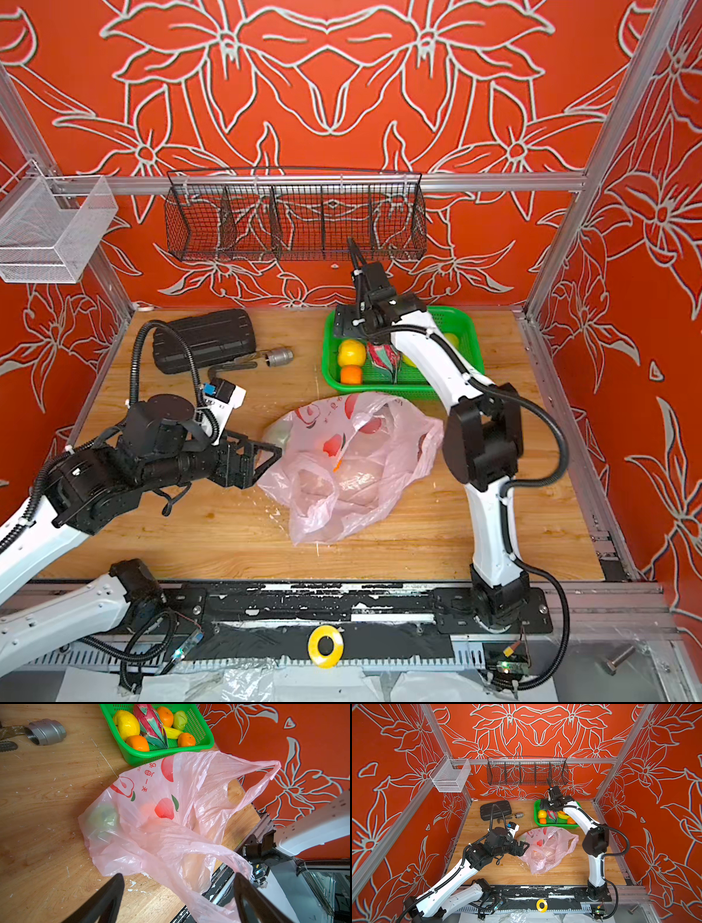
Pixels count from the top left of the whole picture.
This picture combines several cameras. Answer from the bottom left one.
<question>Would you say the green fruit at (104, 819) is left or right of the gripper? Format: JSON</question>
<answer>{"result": "left"}</answer>
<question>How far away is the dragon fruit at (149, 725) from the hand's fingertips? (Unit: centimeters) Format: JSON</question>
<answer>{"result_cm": 43.3}</answer>
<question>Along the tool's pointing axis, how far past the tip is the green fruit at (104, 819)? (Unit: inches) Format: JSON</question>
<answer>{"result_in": 5.8}</answer>
